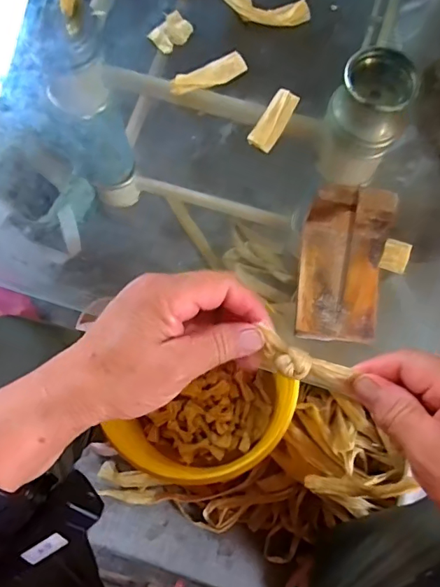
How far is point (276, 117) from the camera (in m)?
0.425
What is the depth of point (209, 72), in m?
0.433
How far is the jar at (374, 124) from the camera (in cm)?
51.0
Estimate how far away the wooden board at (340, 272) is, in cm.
36.5
